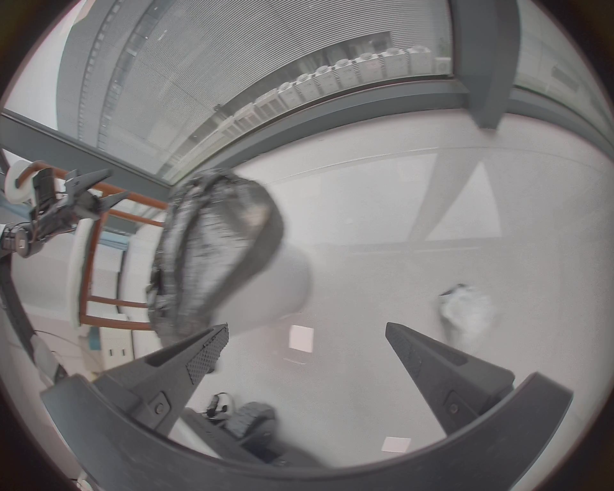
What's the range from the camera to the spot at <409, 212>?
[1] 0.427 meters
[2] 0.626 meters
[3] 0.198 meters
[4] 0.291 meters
[4]
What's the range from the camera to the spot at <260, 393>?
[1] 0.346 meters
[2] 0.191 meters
[1]
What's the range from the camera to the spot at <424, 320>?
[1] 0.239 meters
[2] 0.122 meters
[1]
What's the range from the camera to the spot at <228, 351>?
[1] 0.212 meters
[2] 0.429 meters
[2]
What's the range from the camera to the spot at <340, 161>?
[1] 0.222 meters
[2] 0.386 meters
[2]
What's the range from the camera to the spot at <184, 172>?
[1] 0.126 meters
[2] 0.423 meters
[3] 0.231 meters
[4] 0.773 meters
[4]
